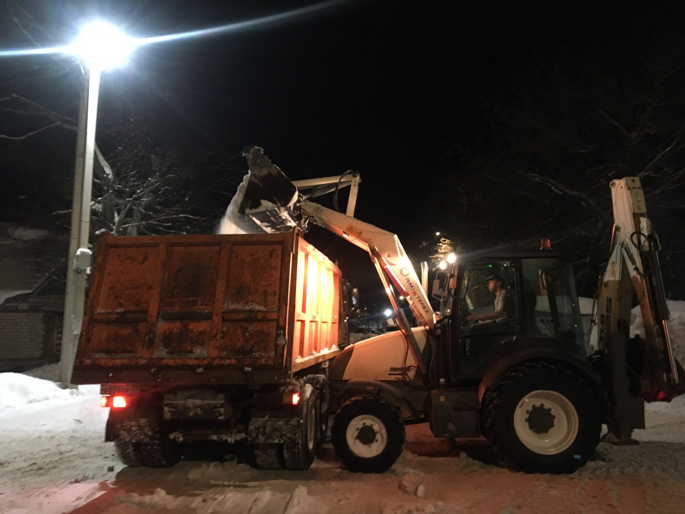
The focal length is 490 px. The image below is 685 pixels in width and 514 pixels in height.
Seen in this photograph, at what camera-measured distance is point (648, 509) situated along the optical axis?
446 centimetres

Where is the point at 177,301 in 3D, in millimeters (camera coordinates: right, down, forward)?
(-1752, 474, 5152)

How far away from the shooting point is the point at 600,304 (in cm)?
694

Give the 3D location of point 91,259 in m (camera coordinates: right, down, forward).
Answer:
(-5.90, 0.07, 11.41)

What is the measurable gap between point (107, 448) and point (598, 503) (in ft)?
19.8

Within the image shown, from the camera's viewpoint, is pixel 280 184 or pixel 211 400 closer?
pixel 211 400

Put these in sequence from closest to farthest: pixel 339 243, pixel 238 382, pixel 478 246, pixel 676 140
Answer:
1. pixel 238 382
2. pixel 676 140
3. pixel 478 246
4. pixel 339 243

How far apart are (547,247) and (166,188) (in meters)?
14.4

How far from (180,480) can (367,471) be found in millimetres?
2106

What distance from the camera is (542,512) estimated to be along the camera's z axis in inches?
176

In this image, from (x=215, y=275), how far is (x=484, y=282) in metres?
3.38

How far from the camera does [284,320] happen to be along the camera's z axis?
4.93 m

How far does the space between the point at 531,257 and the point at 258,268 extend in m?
3.48

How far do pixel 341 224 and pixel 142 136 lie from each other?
12.9 metres

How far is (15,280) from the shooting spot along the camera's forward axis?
20.8 metres

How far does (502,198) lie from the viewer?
61.9 ft

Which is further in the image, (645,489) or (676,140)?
(676,140)

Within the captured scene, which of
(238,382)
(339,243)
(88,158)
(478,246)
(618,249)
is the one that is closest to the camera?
(238,382)

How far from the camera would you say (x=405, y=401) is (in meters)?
6.14

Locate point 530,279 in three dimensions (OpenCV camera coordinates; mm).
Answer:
(2392, 290, 6191)

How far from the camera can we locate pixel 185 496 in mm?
4883

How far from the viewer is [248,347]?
4914 mm

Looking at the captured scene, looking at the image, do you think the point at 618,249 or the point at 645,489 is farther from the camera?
the point at 618,249
